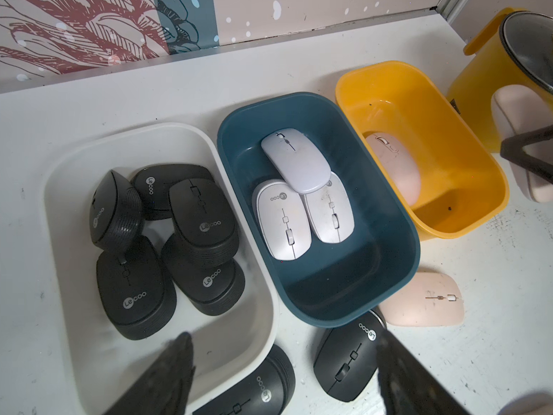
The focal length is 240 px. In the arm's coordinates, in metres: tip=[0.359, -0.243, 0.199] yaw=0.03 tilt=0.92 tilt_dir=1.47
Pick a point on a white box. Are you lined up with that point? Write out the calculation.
White box: at (66, 174)
Spot straight below the gripper: (258, 332)
Offset right in the picture ≈ -0.196 m
Offset up in the picture ≈ 0.133 m
Picture right, in the arm's axes = (cos(yaw), sin(yaw)) = (cos(0.03), sin(0.03)) = (1.000, 0.030)
Picture up, in the arm's axes = (-sin(yaw), cos(yaw)) = (-0.030, 1.000)
Move = offset right * picture right + offset up * picture up = -0.196 * (1.000, 0.030) + 0.133 * (-0.030, 1.000) = (-0.200, 0.127) m
New position = tip + move = (0.359, -0.243) + (-0.200, 0.127) = (0.159, -0.116) m
Distance to move = sqrt((-0.200)^2 + 0.127^2) = 0.237 m
Lined up (within 0.02 m)? 0.237 >= 0.02, so no
